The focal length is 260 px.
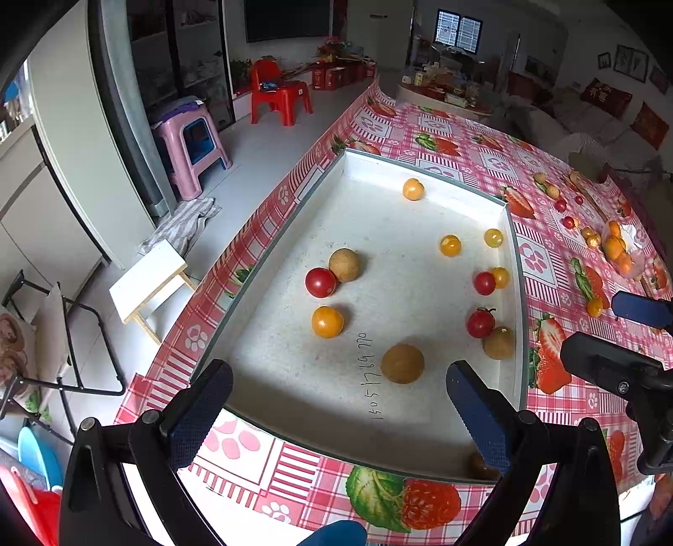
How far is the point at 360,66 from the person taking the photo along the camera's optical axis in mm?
2586

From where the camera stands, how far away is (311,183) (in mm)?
273

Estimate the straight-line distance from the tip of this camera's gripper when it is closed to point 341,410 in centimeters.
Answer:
5.1

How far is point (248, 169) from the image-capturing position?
1293mm

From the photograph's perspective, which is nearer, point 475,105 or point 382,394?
point 382,394

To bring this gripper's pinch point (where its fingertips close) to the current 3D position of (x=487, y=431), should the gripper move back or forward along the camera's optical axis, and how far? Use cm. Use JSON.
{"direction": "back", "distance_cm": 6.5}

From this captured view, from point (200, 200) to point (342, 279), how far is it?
1241 mm

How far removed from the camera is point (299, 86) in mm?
1513

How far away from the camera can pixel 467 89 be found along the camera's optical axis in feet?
4.50

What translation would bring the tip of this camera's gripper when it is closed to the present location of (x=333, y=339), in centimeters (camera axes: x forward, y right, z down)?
(5.1, -0.4, 0.2)

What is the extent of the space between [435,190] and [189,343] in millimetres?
292

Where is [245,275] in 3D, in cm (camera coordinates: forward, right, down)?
(19.8, -7.4, -1.0)

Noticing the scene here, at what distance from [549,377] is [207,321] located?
293 mm

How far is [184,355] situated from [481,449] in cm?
17.1

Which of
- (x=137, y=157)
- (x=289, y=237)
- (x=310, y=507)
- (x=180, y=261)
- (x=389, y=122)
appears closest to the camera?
(x=310, y=507)

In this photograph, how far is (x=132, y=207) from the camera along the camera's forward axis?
0.83 meters

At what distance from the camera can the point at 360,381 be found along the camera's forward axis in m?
0.17

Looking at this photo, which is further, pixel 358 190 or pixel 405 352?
pixel 358 190

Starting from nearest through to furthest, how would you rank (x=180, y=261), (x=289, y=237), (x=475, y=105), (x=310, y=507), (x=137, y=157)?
(x=310, y=507) < (x=289, y=237) < (x=180, y=261) < (x=137, y=157) < (x=475, y=105)

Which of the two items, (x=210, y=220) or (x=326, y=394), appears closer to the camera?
(x=326, y=394)

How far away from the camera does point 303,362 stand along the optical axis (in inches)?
6.74

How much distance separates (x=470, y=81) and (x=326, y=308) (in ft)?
7.49

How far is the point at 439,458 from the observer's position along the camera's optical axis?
138 mm

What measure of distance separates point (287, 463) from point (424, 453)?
0.09m

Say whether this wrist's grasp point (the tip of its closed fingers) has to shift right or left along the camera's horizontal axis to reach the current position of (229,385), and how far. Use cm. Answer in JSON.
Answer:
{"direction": "left", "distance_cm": 4.6}

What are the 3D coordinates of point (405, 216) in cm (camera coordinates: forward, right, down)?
(26.3, 7.1, -7.5)

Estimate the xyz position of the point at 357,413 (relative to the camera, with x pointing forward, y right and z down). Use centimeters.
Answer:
(15.4, 1.2, 8.2)
